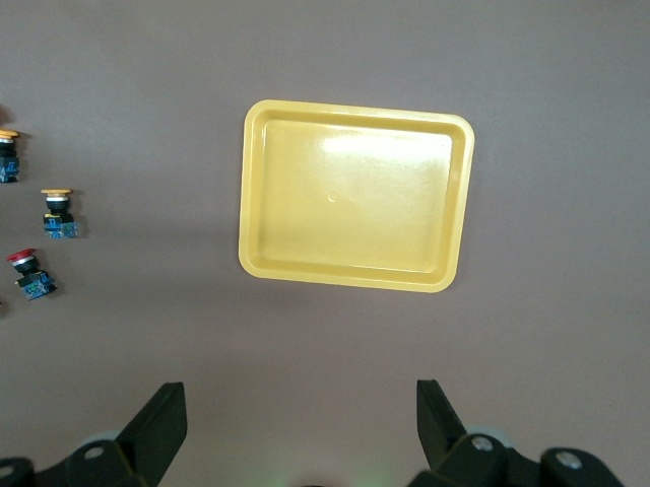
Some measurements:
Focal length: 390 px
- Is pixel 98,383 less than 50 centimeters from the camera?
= No.
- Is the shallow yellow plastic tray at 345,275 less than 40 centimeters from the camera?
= No.
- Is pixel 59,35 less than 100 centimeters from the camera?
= Yes.
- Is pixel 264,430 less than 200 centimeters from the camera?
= Yes.
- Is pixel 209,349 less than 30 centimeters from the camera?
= No.
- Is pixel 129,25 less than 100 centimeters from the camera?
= Yes.
